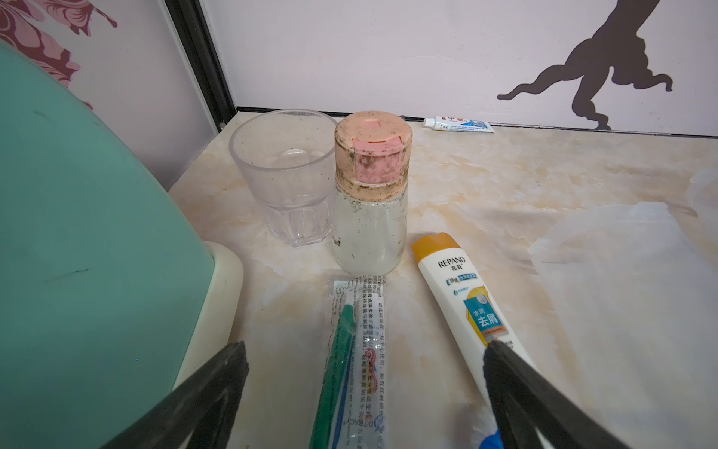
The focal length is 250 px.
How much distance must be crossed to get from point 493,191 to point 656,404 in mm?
196

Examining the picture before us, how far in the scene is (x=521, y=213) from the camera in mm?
270

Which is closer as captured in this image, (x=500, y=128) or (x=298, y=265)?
(x=298, y=265)

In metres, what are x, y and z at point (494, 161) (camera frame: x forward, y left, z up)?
(0.331, -0.175, 0.066)

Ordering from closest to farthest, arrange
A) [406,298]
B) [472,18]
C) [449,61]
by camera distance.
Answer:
1. [406,298]
2. [472,18]
3. [449,61]

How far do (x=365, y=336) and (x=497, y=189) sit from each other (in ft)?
0.75

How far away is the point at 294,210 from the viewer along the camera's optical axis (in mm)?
194

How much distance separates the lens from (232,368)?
87 millimetres

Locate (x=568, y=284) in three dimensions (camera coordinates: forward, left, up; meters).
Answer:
(0.216, -0.178, -0.056)

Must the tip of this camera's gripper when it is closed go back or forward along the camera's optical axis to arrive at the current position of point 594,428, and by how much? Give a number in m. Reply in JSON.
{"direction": "back", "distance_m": 0.036}

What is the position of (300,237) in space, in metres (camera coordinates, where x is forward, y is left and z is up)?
(0.222, 0.054, -0.018)

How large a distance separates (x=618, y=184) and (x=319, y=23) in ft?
1.44

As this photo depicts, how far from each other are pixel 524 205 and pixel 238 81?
1.477ft

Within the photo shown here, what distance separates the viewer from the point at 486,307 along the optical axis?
0.17m

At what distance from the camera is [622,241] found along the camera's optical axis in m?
0.25

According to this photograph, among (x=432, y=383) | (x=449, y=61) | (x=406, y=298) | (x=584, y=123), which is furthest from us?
(x=584, y=123)

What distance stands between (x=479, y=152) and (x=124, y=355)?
0.38 m

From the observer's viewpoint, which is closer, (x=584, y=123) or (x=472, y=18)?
(x=472, y=18)

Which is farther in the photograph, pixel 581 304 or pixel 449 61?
pixel 449 61

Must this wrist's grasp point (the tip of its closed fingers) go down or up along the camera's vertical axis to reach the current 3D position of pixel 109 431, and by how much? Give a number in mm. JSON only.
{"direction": "down", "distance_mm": 27}

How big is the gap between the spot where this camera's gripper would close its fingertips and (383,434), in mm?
75

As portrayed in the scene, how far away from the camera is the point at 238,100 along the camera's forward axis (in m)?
0.43

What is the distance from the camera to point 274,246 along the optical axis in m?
0.23

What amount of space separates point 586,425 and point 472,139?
35.8 cm

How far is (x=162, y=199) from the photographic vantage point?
0.13 metres

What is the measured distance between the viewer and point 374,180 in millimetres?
144

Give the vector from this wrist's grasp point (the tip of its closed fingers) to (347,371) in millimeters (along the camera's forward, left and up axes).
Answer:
(54, 8, -36)
